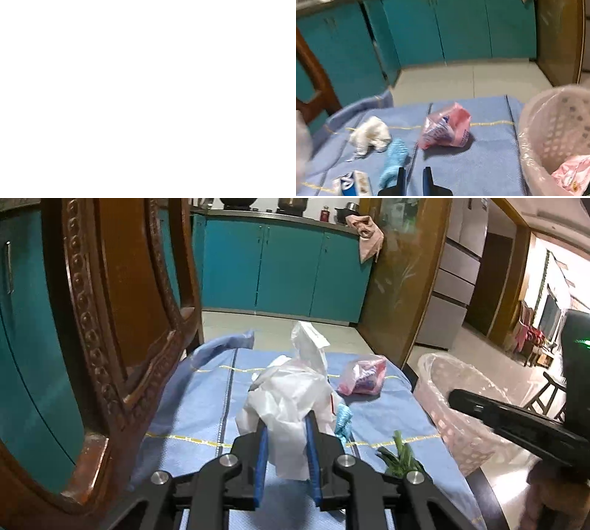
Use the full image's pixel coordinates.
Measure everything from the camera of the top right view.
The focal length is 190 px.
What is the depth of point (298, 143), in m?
0.18
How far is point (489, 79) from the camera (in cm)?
131.3
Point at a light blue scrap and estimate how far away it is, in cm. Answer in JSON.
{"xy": [394, 161], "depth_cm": 27.7}
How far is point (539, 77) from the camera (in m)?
1.20
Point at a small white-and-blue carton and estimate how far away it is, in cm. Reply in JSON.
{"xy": [354, 194], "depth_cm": 24.7}
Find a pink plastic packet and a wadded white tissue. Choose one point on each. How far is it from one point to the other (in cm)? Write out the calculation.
Pink plastic packet: at (446, 131), depth: about 28.0 cm
Wadded white tissue: at (371, 137), depth: about 33.7 cm
Difference across the image: about 12.7 cm
Depth difference = 33.7 - 28.0 = 5.7 cm
Straight-line distance = sqrt(difference across the image^2 + depth difference^2) = sqrt(12.7^2 + 5.7^2) = 13.9 cm
